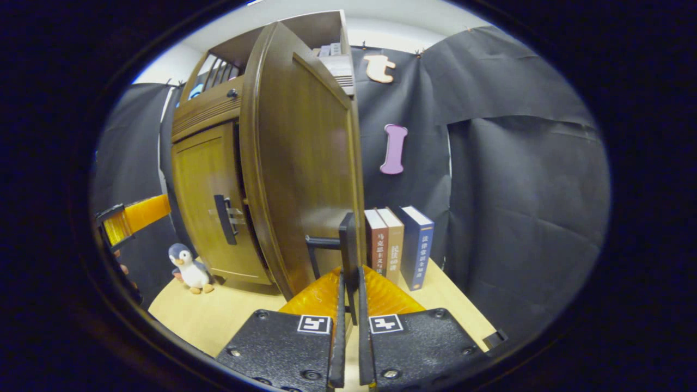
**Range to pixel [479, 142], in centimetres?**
roughly 56.2cm

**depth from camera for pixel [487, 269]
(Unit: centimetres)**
roughly 55.9cm

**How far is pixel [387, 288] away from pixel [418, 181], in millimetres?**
roughly 1036mm

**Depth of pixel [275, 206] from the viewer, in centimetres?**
roughly 11.1cm

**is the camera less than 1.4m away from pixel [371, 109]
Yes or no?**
yes

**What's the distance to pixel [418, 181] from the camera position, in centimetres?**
roughly 103.1cm

